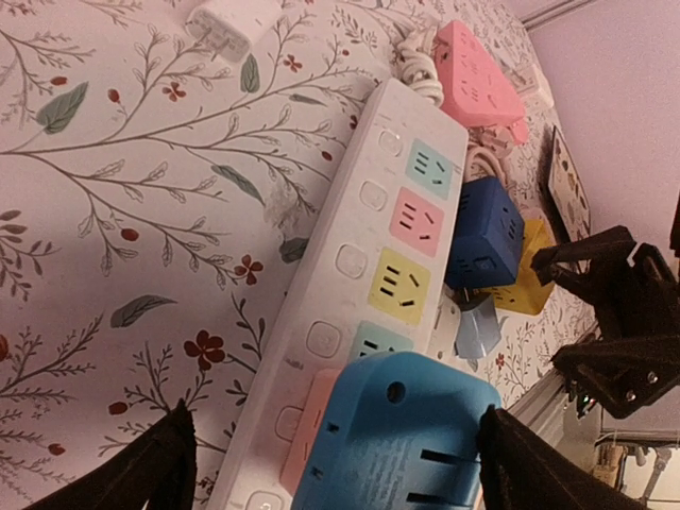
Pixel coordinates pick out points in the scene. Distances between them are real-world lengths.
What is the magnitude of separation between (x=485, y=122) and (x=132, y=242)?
0.329 meters

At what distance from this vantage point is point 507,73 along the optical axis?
449 millimetres

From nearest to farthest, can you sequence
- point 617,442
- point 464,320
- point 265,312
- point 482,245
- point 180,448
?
point 180,448
point 265,312
point 482,245
point 464,320
point 617,442

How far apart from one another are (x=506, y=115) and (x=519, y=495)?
0.350 meters

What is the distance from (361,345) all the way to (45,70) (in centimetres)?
21.0

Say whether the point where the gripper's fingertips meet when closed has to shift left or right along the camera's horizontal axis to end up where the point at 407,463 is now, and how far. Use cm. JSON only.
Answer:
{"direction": "right", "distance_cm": 1.8}

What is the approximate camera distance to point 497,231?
0.229m

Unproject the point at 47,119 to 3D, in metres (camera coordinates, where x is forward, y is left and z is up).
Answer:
(0.123, 0.134, 0.060)

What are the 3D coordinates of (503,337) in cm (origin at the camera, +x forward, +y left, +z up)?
(33.2, -16.8, -8.8)

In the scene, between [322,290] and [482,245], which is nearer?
[322,290]

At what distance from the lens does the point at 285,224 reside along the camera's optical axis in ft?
0.648

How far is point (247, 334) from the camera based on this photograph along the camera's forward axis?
0.570 feet

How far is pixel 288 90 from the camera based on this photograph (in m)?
0.213

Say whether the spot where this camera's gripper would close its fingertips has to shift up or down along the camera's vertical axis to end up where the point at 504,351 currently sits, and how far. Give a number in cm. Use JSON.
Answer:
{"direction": "down", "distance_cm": 5.1}

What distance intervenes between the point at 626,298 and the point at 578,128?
65.6cm

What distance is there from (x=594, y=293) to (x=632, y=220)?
57.1 cm

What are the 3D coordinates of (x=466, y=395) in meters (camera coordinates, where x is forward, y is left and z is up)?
(0.094, -0.037, -0.042)

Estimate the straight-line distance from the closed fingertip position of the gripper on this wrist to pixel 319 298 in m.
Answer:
0.081

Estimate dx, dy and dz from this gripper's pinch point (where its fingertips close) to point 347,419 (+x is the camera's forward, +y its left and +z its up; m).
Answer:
(-0.013, -0.002, 0.011)

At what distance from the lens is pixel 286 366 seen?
15.1 centimetres

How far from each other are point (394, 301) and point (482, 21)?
21.13 inches

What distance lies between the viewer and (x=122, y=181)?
0.145 metres

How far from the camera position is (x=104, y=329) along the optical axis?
131 mm

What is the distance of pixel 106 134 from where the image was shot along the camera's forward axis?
0.142 meters

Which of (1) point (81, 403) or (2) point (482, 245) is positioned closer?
(1) point (81, 403)

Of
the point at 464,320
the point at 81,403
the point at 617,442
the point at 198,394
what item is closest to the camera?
the point at 81,403

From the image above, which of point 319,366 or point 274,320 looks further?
point 274,320
